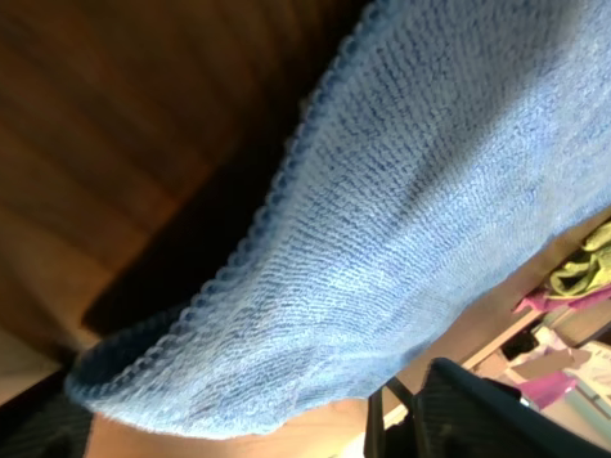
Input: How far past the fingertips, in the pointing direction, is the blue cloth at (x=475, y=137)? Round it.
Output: ~4 centimeters
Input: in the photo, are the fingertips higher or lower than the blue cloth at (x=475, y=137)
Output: lower
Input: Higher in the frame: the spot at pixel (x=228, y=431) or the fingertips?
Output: the fingertips
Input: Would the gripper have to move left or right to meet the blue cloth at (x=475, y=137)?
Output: right
